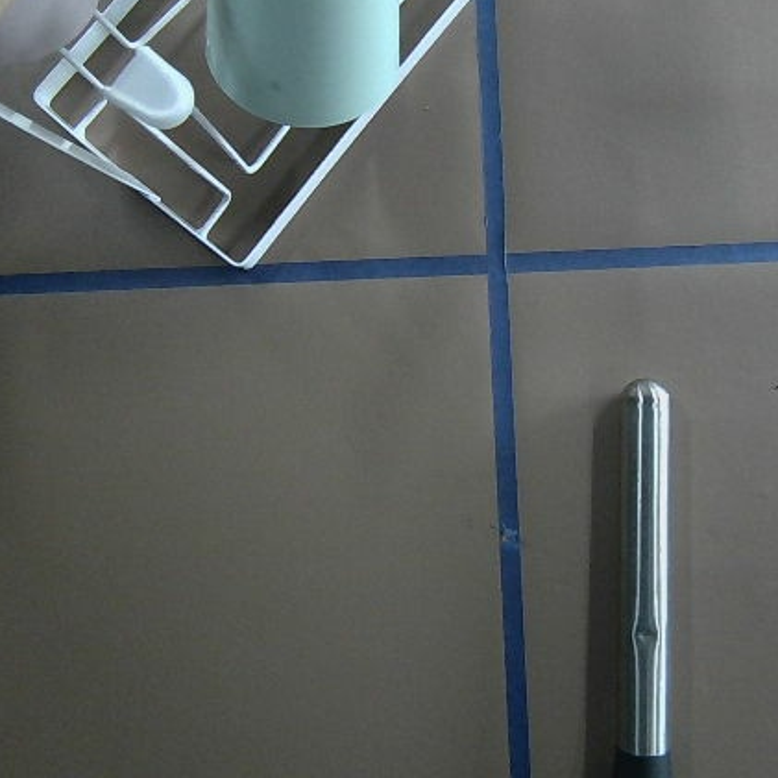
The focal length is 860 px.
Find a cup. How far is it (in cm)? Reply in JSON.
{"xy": [300, 34], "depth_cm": 29.5}
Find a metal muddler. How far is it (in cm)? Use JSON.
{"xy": [642, 745], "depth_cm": 39.9}
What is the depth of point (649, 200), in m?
0.426
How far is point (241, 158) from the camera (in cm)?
41.8
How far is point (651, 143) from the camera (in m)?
0.427
